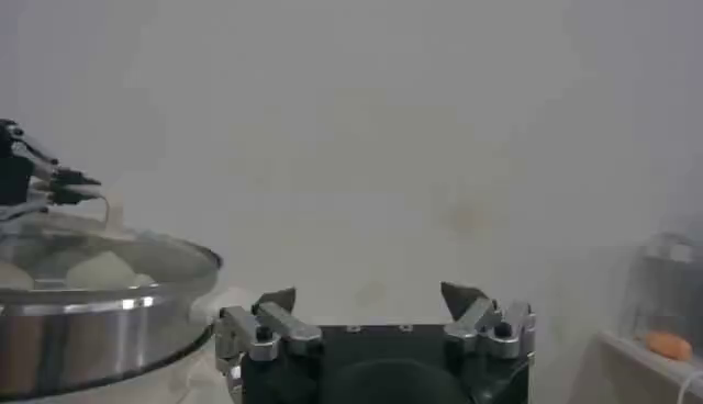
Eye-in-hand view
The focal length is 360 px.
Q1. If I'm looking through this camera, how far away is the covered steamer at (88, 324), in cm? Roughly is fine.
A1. About 24 cm.

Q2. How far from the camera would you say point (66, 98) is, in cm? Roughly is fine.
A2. About 70 cm.

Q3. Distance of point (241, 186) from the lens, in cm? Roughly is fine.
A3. About 70 cm.

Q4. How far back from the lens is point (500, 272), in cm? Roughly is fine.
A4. About 68 cm.

